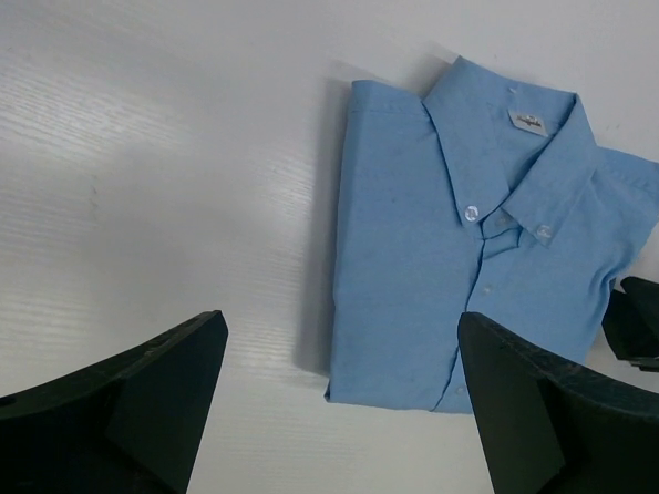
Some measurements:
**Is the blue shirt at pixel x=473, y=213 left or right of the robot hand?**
The answer is right.

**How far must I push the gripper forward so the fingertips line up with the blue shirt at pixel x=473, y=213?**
About 0.164 meters along the axis.

